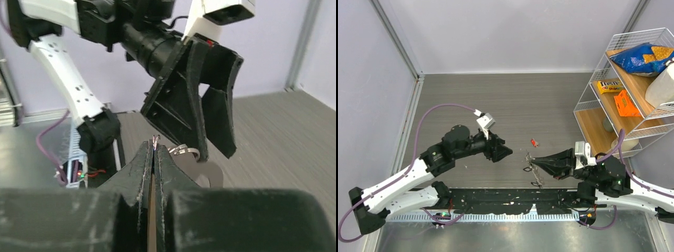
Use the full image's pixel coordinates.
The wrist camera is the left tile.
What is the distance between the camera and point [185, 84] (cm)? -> It's about 24.4 centimeters away.
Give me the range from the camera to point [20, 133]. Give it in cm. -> It's roughly 72.2 centimeters from the lens.
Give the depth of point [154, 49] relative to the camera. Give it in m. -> I'd say 0.284 meters.
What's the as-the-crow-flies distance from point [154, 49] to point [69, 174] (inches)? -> Around 16.8 inches, point to point.
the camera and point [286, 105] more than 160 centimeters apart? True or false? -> false
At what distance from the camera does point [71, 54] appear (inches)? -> I'd estimate 28.8 inches.
